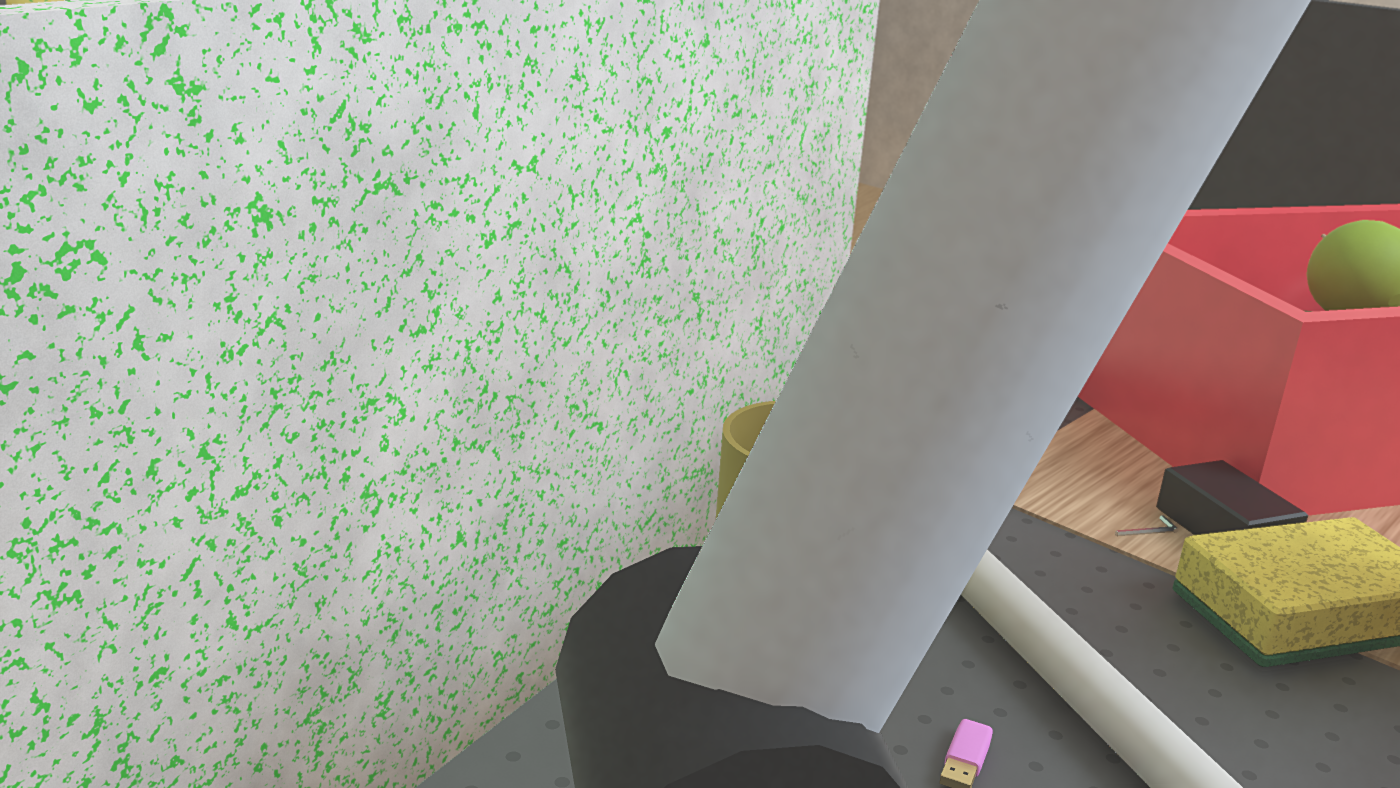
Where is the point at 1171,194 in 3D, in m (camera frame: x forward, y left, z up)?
(0.222, -0.082, 0.035)

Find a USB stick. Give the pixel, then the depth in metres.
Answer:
(966,754), 0.510 metres

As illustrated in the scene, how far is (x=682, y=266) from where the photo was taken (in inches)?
35.89

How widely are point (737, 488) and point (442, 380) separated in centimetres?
48.9

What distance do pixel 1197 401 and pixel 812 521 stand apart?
576 mm

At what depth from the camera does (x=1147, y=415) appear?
2.606 feet

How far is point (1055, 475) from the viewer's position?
2.473 ft

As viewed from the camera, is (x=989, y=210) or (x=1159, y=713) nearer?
(x=989, y=210)

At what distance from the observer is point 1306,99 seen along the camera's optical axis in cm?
111.3

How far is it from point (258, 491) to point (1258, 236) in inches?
26.15

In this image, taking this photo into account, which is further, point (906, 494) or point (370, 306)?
point (370, 306)

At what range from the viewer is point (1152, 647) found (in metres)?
0.601

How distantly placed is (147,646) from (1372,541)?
1.958ft

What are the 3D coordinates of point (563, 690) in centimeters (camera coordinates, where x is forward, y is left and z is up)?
(29.7, 3.2, -6.9)

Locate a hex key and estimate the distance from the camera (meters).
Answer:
(1150, 530), 0.695 meters

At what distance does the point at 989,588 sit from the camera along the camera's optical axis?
0.599 metres

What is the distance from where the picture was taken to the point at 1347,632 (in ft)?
1.948

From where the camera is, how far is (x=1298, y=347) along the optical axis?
67.3 centimetres
